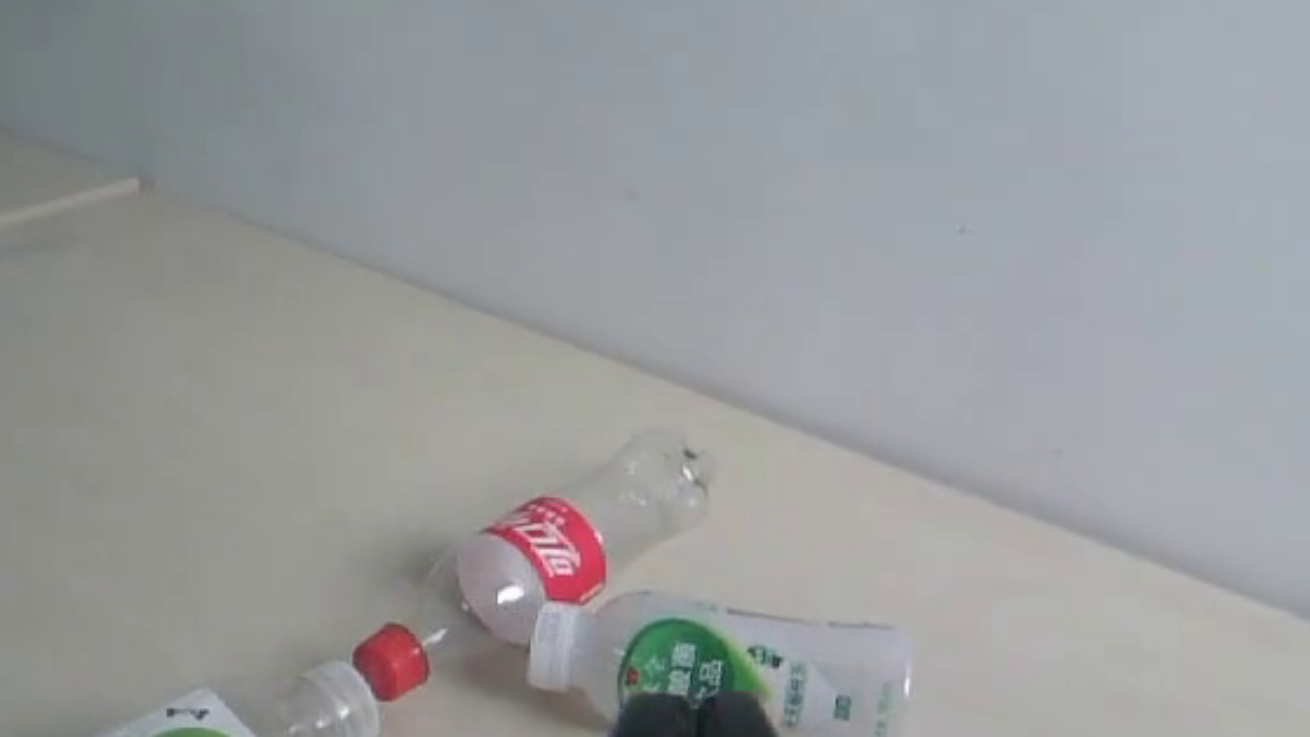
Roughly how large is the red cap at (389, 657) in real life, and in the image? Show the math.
Real size ≈ 2.9 cm
Edges: (375, 635), (410, 688)
Apparent size = √((410 − 375)² + (688 − 635)²) = 64 px
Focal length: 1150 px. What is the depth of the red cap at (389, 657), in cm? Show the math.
Depth = focal length × real size / apparent size = 1150 × 2.9 / 64 = 52.1 cm
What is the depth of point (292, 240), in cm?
96.4
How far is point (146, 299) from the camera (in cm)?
85.9
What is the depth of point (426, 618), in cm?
54.3
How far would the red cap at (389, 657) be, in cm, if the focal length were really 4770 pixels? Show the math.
Depth = focal length × real size / apparent size = 4770 × 2.9 / 64 = 216.1 cm
